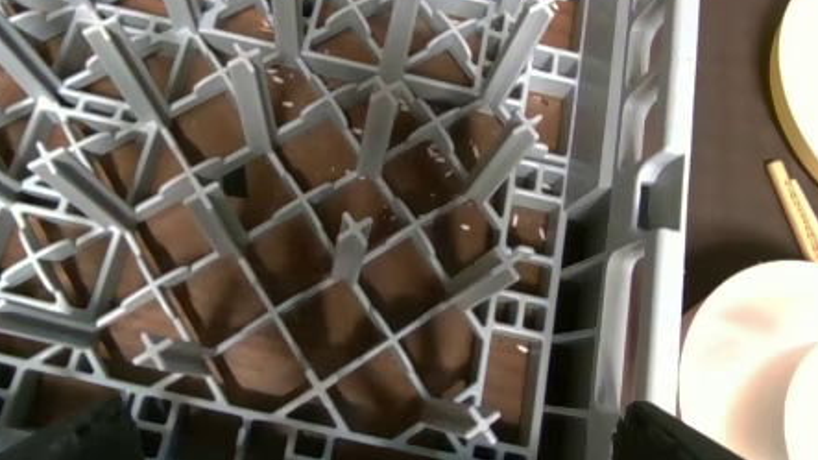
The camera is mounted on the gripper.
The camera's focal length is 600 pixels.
L/R of the thin wooden chopstick near (807, 231) w.r.t. gripper:
right
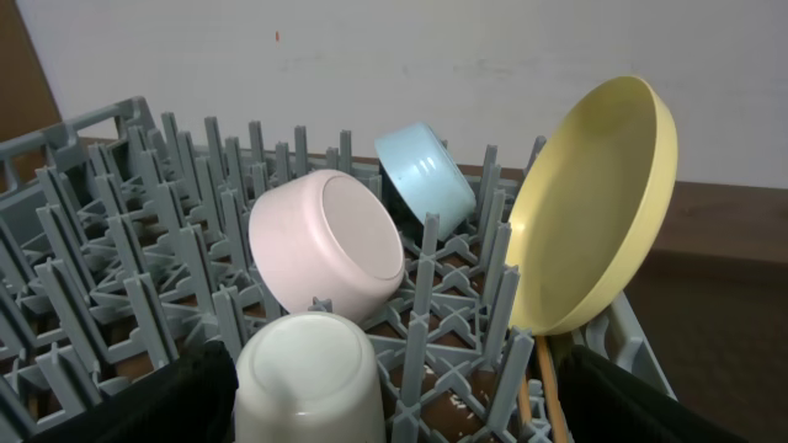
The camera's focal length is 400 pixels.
L/R of the blue bowl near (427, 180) w.r.t. gripper:
right
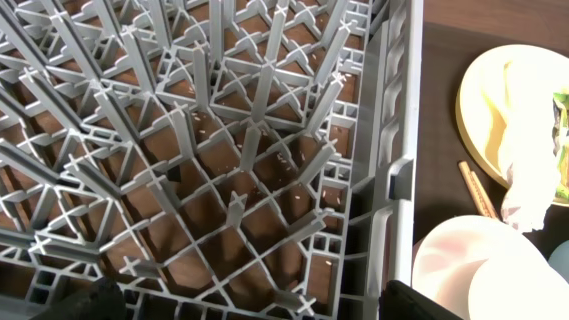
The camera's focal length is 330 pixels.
L/R of the yellow plate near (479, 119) w.r.t. gripper:
right
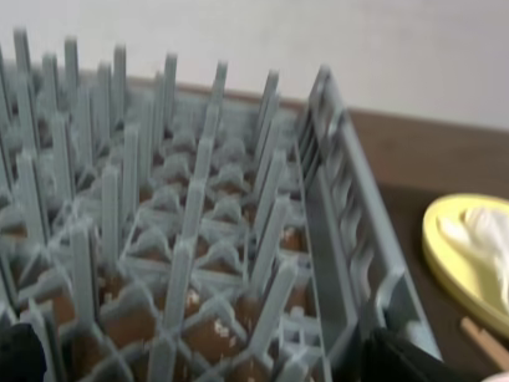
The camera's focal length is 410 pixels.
L/R of the grey dish rack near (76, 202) w.r.t. gripper:
left
